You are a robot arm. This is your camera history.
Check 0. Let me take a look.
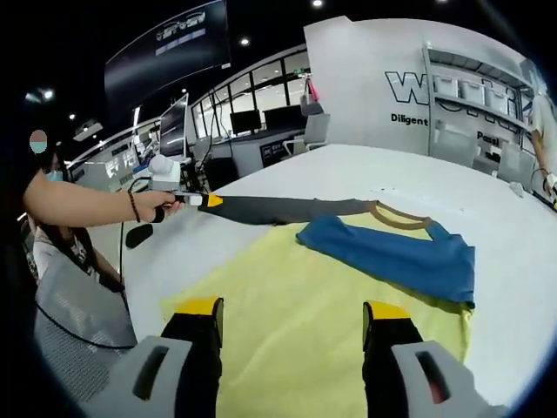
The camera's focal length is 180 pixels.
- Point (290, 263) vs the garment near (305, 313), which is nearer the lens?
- That's the garment near (305, 313).
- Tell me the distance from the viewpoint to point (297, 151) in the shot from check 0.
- 2.292 m, roughly.
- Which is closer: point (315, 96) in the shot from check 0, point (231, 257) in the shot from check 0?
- Point (231, 257) in the shot from check 0, it seems.
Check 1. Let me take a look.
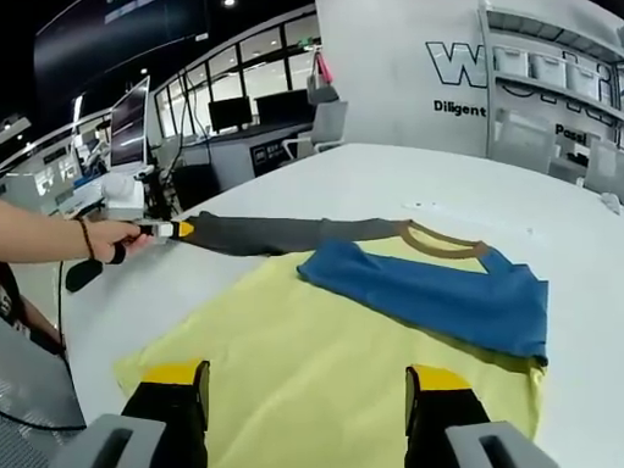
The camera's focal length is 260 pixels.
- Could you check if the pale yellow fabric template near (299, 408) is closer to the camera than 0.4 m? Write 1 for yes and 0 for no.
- 1
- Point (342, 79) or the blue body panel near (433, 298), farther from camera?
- Point (342, 79) is the more distant one.
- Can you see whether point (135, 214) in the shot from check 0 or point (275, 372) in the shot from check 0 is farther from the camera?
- Point (135, 214) in the shot from check 0 is more distant.
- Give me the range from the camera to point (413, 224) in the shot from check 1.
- The depth is 0.390 m.
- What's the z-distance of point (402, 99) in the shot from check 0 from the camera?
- Somewhere near 1.704 m.
